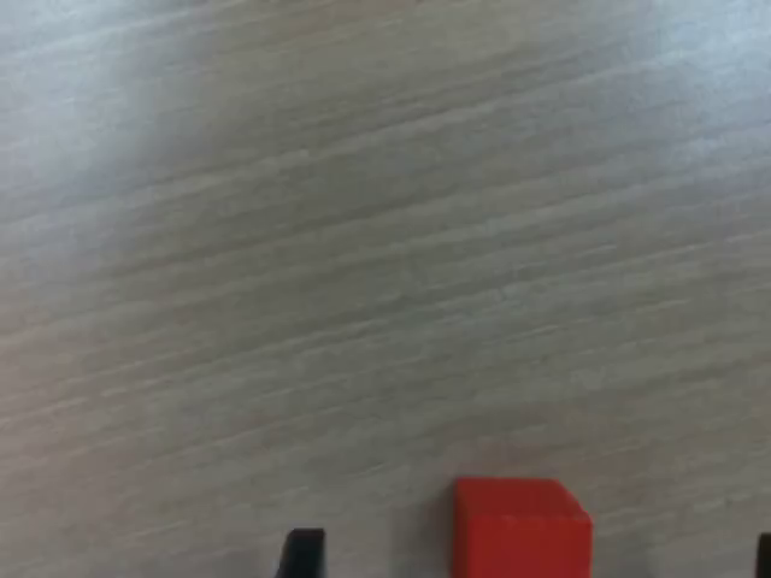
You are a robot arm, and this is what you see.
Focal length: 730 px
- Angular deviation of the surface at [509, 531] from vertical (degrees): 81
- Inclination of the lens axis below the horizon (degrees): 86
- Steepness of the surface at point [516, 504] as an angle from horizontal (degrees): 90
